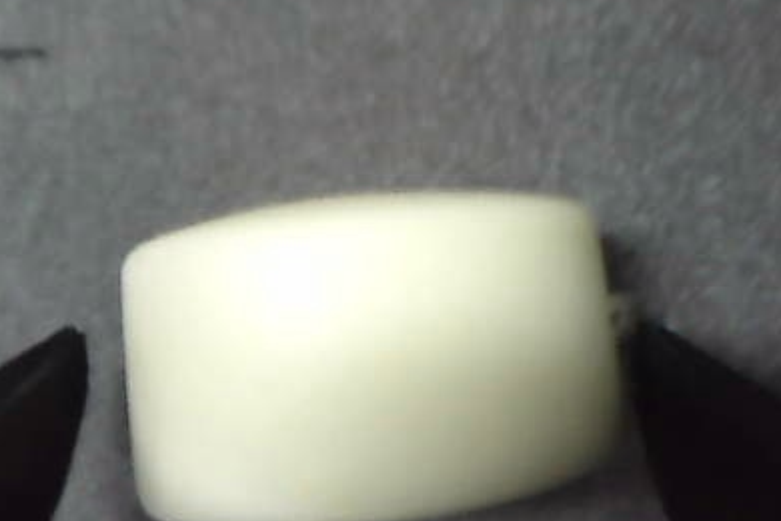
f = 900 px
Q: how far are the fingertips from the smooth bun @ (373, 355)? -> ~3.0 centimetres
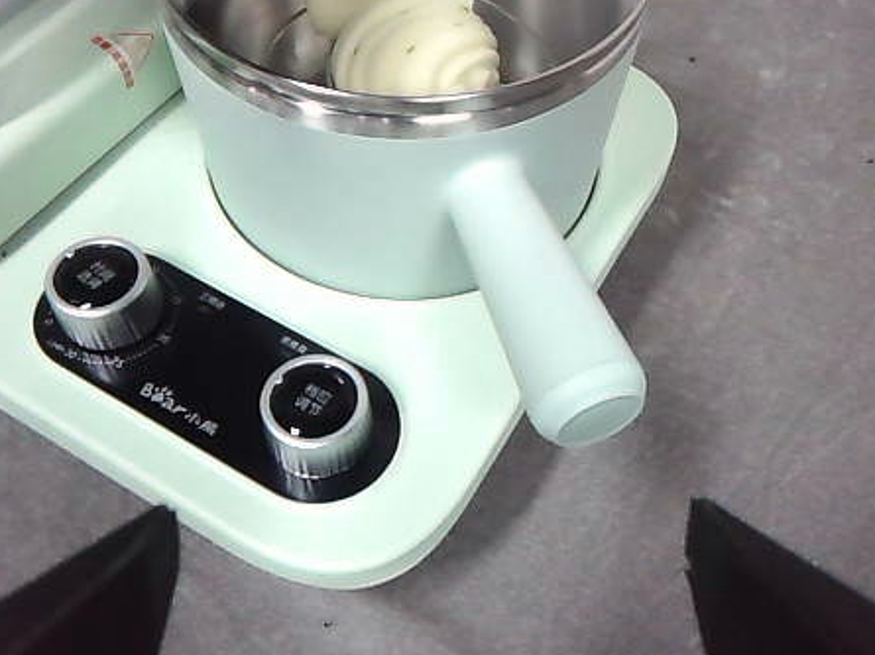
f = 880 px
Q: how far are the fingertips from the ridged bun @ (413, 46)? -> ~20.5 centimetres
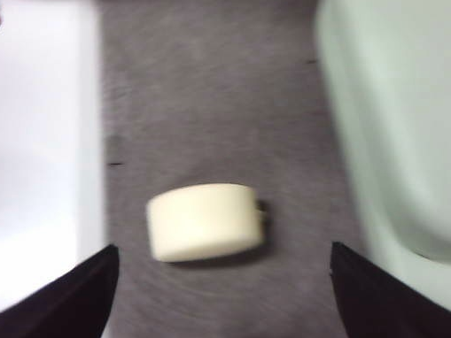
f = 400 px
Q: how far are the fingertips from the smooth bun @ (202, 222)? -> ~8.5 centimetres
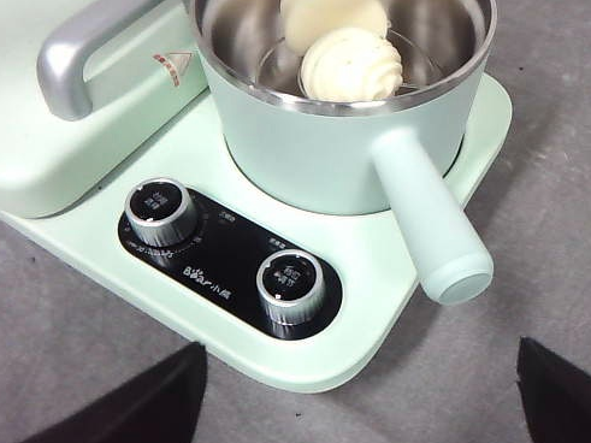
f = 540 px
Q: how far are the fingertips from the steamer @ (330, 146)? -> ~15.6 centimetres
